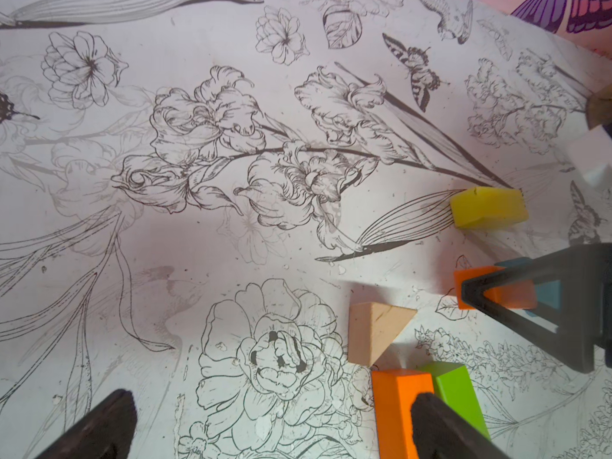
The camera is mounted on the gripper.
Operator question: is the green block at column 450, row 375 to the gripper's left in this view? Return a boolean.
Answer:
False
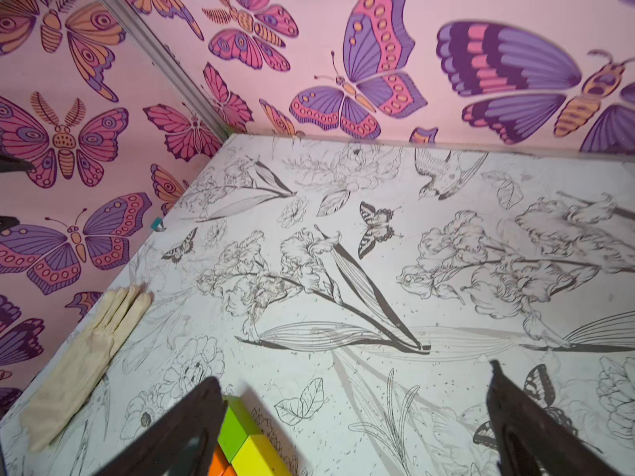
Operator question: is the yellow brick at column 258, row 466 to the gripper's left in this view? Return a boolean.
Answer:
True
